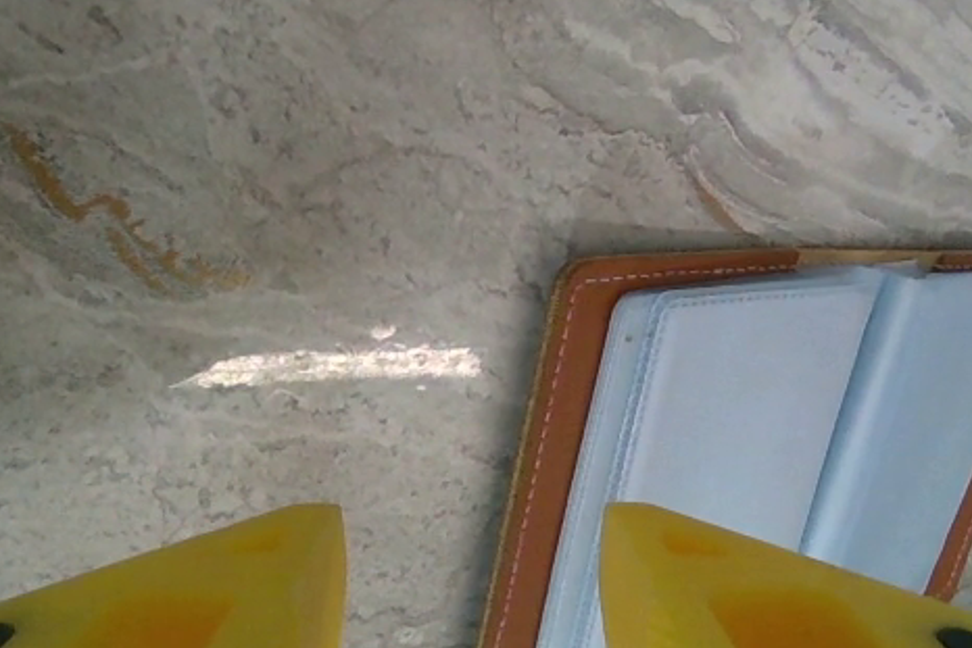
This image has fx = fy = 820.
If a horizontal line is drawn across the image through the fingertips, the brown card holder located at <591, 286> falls above it.
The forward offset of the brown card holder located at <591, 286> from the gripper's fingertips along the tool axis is 0.043 m.
